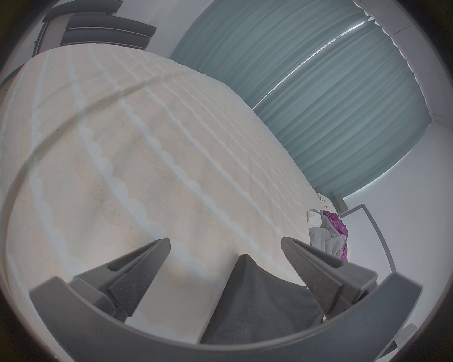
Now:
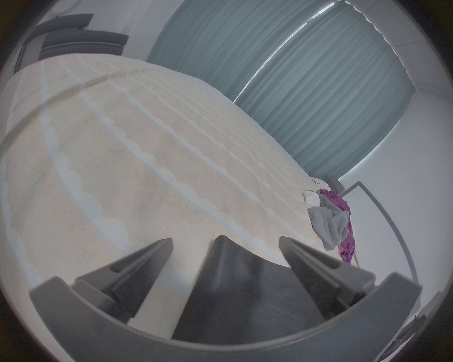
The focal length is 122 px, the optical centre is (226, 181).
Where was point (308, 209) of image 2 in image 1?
[310, 229]
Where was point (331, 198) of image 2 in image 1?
[332, 220]
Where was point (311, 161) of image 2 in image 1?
[319, 177]
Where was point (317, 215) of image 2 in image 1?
[316, 236]
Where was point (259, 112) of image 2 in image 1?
[276, 122]
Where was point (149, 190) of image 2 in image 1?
[199, 216]
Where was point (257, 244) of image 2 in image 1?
[267, 257]
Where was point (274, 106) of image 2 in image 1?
[291, 119]
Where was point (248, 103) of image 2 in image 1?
[266, 113]
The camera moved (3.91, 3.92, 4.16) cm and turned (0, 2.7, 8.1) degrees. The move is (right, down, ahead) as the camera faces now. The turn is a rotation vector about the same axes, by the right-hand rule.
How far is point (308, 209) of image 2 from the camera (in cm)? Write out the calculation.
Match in image 1: (310, 229)
Lens distortion: too large to triangulate
Depth by eye ≈ 35.0 cm
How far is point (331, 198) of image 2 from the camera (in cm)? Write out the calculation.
Match in image 1: (332, 220)
Lens distortion: too large to triangulate
Depth by eye ≈ 42.2 cm
